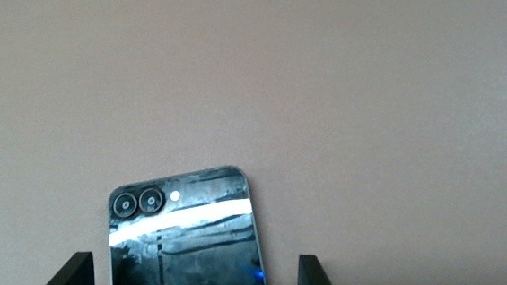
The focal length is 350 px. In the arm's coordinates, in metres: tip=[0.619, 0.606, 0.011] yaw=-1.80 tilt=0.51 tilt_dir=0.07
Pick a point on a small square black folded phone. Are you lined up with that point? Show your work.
Small square black folded phone: at (187, 279)
Spot straight below the gripper: (199, 262)
Error right in the image ≈ -0.004 m
Error up in the image ≈ -0.007 m
Image right, in the arm's axes = (cos(yaw), sin(yaw)) = (cos(-1.80), sin(-1.80)) = (-0.227, -0.974)
Image up, in the arm's axes = (-sin(yaw), cos(yaw)) = (0.974, -0.227)
Move = error right × image right + error up × image up = -0.004 × (-0.227, -0.974) + (-0.007) × (0.974, -0.227) = (-0.006, 0.005) m
Target = tip + move = (0.619, 0.606) + (-0.006, 0.005) = (0.613, 0.611) m
Length of the move = √((-0.006)² + 0.005²) = 0.008 m
Lined up (within 0.02 m)? 0.008 < 0.02, so yes
